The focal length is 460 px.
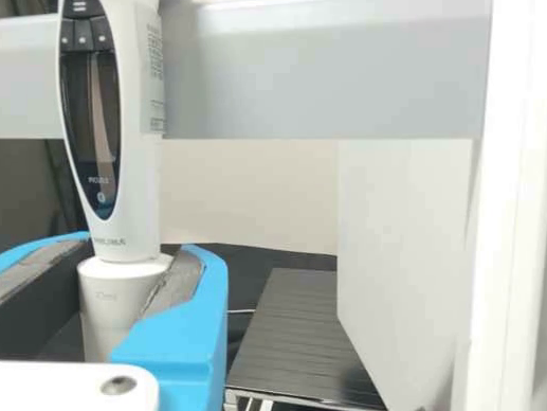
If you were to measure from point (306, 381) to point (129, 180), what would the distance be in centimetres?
44.0

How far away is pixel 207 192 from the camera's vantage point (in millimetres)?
1065

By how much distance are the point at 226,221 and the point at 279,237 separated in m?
0.132

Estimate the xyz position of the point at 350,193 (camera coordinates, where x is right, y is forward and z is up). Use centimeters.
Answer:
(7.6, 45.1, 1.2)

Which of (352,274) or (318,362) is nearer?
(352,274)

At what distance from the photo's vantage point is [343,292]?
0.504m

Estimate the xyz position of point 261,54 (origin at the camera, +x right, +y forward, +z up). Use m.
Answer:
(-0.004, 0.169, 0.055)

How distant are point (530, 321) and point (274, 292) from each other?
1.732 ft

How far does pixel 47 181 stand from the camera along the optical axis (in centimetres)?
105.8

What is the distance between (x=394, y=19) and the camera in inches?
6.06

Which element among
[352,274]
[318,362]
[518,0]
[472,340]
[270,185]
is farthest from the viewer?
[270,185]

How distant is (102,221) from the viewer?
0.123 meters

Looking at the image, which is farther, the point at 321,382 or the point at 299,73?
the point at 321,382

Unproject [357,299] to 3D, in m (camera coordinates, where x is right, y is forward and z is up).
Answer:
(0.083, 0.457, -0.093)

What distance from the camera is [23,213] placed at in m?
1.016

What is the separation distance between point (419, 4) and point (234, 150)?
88.1cm

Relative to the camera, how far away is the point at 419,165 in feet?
0.995

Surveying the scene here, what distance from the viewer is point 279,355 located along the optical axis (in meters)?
0.545

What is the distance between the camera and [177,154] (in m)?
1.058

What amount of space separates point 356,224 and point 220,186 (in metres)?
0.648

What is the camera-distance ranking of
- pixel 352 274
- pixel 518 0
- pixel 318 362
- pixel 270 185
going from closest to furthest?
pixel 518 0
pixel 352 274
pixel 318 362
pixel 270 185

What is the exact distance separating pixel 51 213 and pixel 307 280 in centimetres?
68.7

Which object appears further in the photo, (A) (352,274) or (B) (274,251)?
(B) (274,251)
